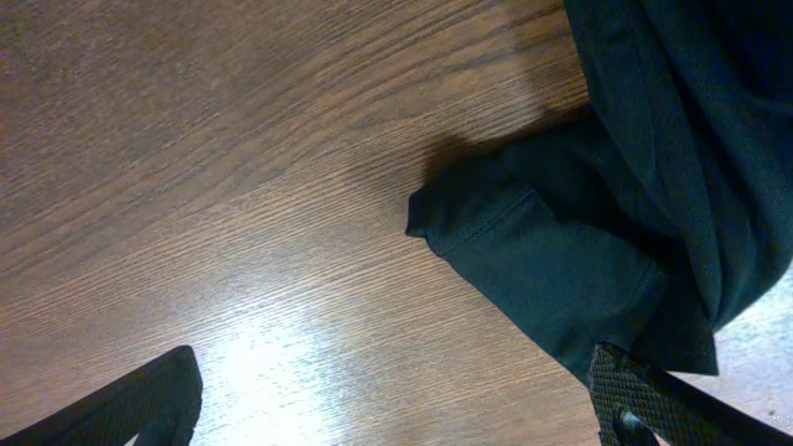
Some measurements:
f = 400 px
- forward gap from the gripper tips along the approach axis to the dark garment near column 615, row 228: 0.083 metres
- the dark garment near column 615, row 228 lateral displacement from the gripper axis: 0.094 metres right
